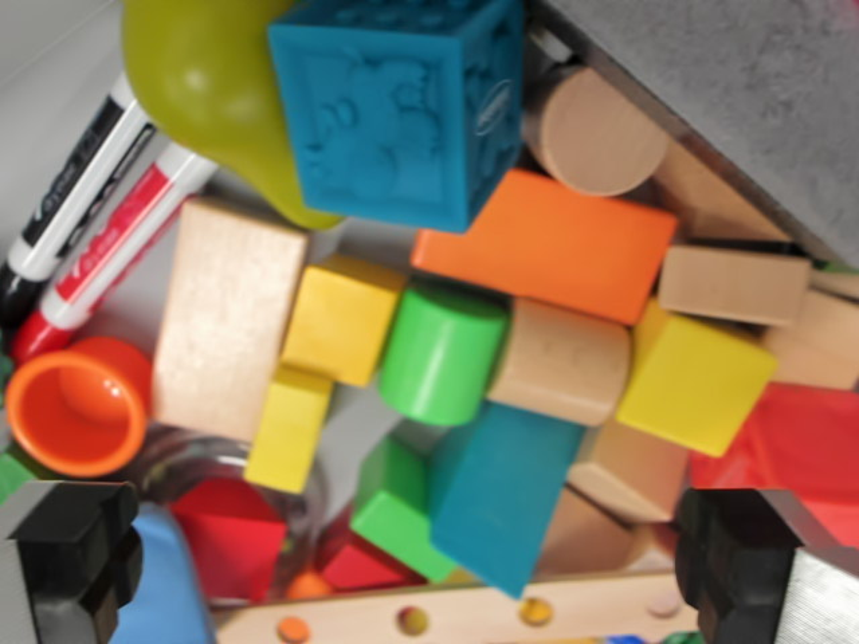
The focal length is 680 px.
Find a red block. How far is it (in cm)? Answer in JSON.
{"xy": [234, 530], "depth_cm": 26.9}
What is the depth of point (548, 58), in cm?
24.2
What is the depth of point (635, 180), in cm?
22.5
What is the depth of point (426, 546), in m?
0.268
